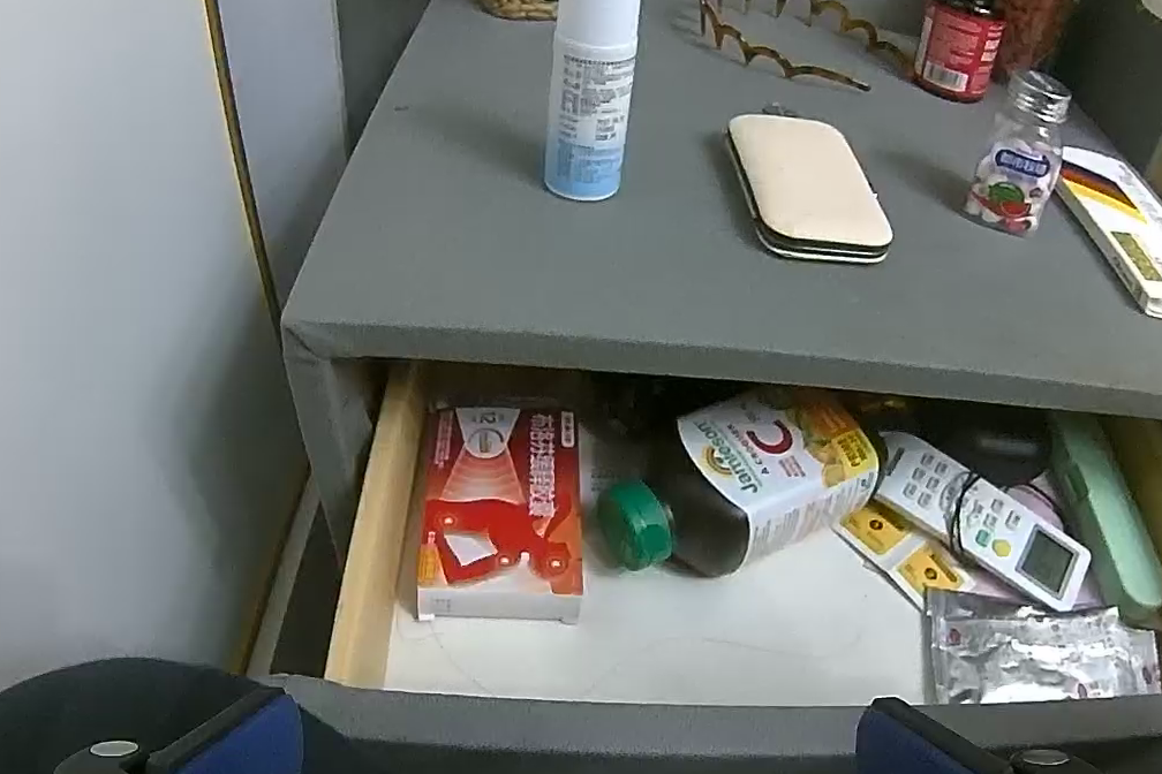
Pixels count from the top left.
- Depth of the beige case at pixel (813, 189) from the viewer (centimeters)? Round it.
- 39 cm
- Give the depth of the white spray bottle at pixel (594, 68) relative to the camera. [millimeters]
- 333 mm
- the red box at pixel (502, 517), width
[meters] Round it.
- 0.08 m
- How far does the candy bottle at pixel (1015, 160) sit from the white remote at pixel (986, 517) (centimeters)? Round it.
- 19 cm
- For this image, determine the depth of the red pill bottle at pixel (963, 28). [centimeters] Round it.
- 45 cm
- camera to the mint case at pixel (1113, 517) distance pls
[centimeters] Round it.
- 43 cm
